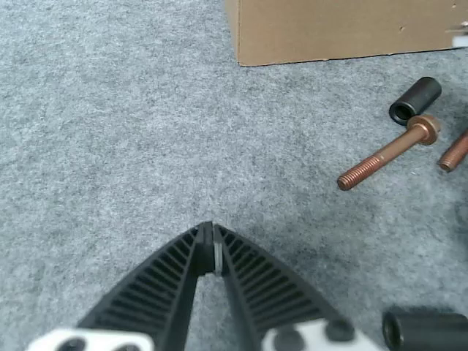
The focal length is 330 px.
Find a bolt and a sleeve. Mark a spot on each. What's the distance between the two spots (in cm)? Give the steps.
Bolt: at (387, 154), depth ~ 20.0 cm
Sleeve: at (415, 100), depth ~ 21.2 cm
Difference in the image plane ~ 4.3 cm
Depth difference = 21.2 - 20.0 = 1.2 cm
Straight-line distance = sqrt(difference in the image plane**2 + depth difference**2) = sqrt(4.3**2 + 1.2**2) = 4.5 cm
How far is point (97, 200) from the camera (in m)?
0.193
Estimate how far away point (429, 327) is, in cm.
14.6
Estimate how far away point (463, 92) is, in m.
0.239
